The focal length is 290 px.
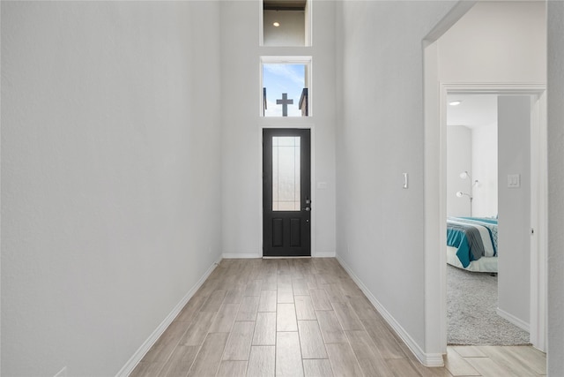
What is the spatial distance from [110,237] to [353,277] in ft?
9.69

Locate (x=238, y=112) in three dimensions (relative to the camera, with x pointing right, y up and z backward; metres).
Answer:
(-0.73, 1.27, -4.90)

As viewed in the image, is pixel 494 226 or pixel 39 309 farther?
pixel 494 226

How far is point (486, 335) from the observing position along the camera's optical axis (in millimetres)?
2338

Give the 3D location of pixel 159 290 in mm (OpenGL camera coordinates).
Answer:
(-966, -803, -2293)

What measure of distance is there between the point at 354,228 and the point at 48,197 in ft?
10.5

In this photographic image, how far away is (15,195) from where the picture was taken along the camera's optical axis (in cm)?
107

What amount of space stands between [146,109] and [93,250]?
109 cm

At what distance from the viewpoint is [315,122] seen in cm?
491

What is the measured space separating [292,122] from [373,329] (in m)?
3.43

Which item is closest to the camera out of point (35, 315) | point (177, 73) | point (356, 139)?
point (35, 315)

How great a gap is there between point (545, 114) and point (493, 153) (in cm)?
557

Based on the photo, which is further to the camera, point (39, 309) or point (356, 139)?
point (356, 139)

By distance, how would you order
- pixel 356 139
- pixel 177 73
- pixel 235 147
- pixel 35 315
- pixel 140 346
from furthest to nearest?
pixel 235 147
pixel 356 139
pixel 177 73
pixel 140 346
pixel 35 315

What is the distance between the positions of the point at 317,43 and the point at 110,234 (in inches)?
178

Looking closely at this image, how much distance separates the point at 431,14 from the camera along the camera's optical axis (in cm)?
182

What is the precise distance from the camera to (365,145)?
129 inches

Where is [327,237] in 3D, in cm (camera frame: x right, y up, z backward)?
(77, -82, -495)

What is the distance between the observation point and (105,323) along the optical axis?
1585mm

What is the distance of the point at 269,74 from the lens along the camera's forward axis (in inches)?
202

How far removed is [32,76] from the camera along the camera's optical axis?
3.75ft

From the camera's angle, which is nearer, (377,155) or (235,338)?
(235,338)

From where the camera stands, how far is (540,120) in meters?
2.28
